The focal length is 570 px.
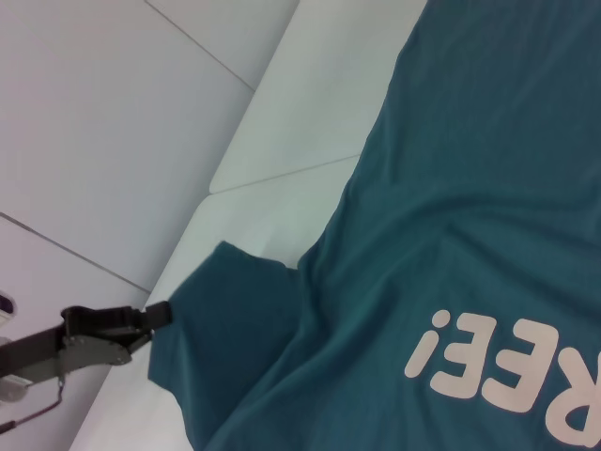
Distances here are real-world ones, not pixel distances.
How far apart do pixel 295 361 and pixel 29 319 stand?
466mm

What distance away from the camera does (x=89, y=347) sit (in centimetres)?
44.6

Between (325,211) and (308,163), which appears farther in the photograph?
(308,163)

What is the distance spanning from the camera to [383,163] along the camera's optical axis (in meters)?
0.53

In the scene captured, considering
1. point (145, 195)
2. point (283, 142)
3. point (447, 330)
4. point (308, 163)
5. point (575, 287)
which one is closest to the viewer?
point (575, 287)

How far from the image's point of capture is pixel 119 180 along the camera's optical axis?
835 mm

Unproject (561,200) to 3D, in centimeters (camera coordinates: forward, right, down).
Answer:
(35.6, 15.8, -1.7)

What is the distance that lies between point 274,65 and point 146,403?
22.35 inches

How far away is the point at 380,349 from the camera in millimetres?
406

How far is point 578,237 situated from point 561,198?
0.110 feet

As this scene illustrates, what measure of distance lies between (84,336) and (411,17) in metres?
0.48

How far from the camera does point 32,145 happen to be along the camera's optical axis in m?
0.76

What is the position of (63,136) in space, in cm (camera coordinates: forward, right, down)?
(78.5, -33.1, -12.5)

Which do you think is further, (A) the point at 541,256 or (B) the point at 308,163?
(B) the point at 308,163

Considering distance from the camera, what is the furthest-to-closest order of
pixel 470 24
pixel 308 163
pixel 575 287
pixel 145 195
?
1. pixel 145 195
2. pixel 308 163
3. pixel 470 24
4. pixel 575 287

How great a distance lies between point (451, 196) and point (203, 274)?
0.723ft

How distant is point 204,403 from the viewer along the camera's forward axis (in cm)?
46.7

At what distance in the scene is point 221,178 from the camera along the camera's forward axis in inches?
33.91

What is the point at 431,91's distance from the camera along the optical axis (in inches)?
20.69

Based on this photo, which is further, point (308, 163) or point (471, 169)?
point (308, 163)

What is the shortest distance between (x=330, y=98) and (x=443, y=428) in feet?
1.54

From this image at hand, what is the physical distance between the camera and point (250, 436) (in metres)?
0.45

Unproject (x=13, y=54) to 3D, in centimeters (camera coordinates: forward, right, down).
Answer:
(74.5, -37.9, -22.6)
